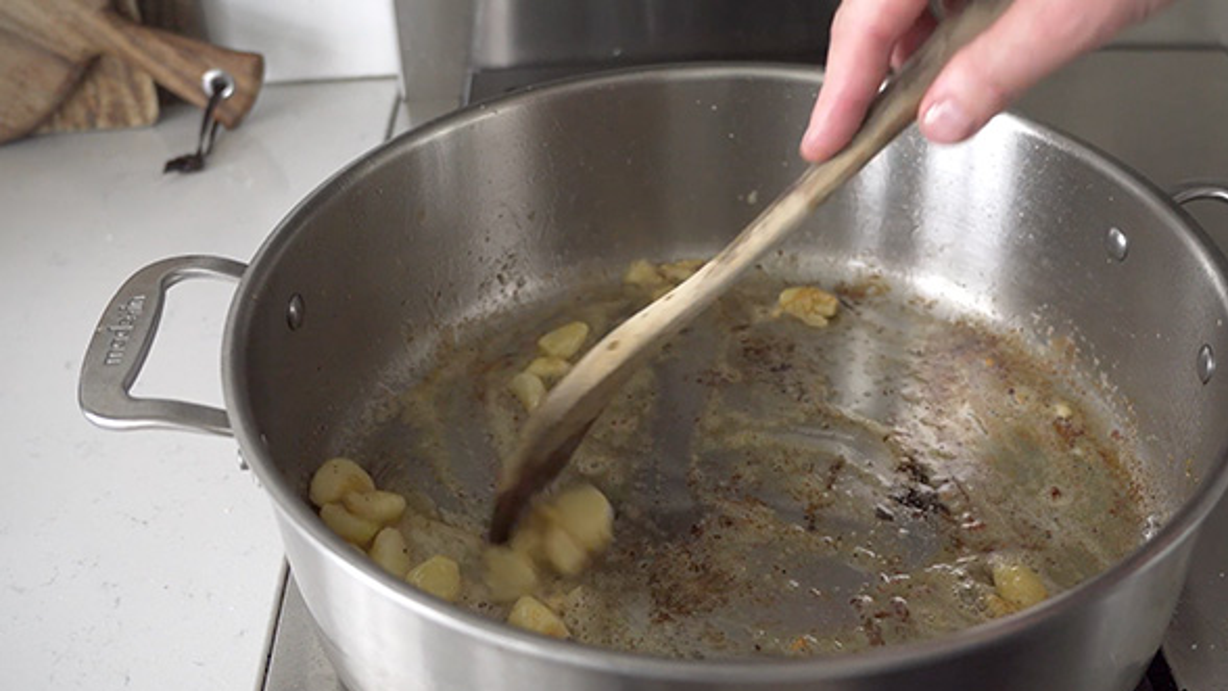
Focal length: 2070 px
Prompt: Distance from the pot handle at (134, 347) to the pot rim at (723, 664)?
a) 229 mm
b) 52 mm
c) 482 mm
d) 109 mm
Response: a)

